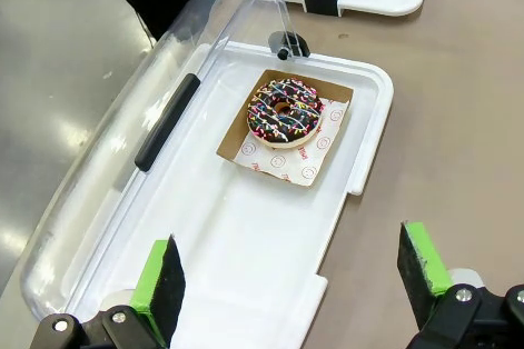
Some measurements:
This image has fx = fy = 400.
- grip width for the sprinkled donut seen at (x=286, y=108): 9.2 centimetres.
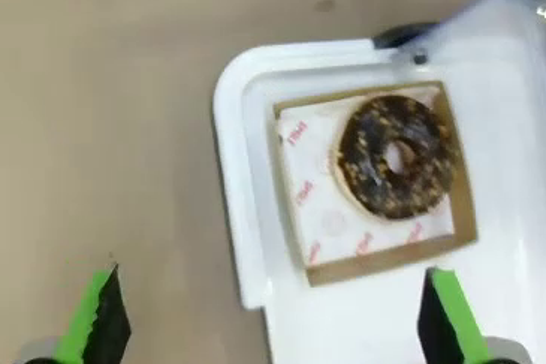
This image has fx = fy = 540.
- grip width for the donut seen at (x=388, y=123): 9.2 centimetres.
